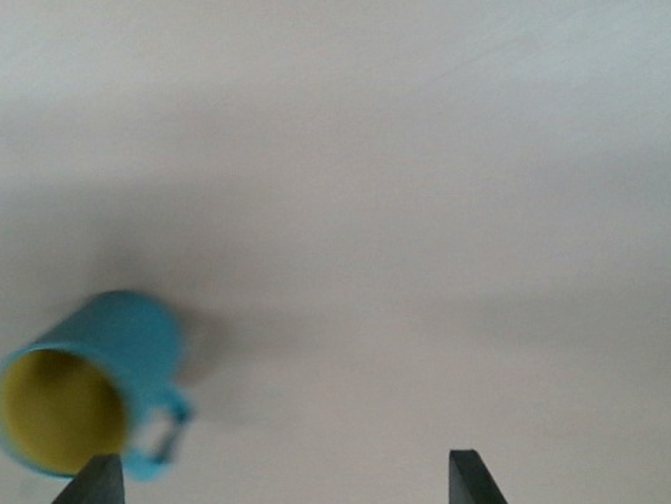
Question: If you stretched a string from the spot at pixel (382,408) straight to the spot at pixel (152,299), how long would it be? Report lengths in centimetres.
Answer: 17 centimetres

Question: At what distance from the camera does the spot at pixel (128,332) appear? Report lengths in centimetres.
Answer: 31 centimetres

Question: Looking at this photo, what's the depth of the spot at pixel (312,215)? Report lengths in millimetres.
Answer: 350 millimetres

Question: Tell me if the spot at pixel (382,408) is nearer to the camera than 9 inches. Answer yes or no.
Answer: No

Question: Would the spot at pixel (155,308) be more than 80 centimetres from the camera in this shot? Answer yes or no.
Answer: No

